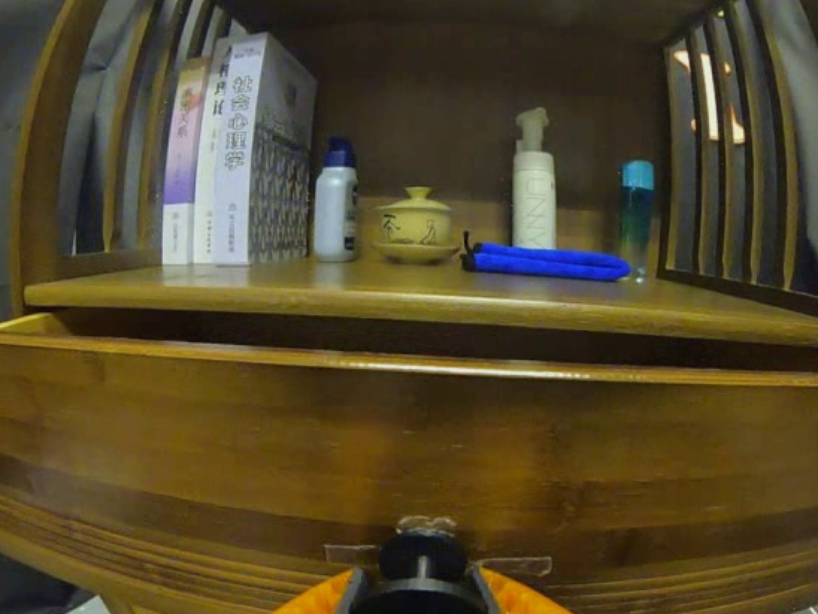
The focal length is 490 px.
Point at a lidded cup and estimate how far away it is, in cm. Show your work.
Location: (415, 223)
Endpoints: (378, 225), (453, 225)
Size in pixels = 453 − 378 = 75 px
Physical size ≈ 6.9 cm
Depth = focal length × physical size ÷ size in pixels = 490 × 6.9 ÷ 75 = 45.1 cm
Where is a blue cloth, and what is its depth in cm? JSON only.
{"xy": [548, 262], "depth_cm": 38.7}
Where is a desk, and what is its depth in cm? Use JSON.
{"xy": [403, 295], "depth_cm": 22.5}
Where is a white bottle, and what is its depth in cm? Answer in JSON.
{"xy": [335, 202], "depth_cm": 42.2}
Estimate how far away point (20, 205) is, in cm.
21.3
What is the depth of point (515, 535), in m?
0.142
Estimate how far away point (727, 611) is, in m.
0.145
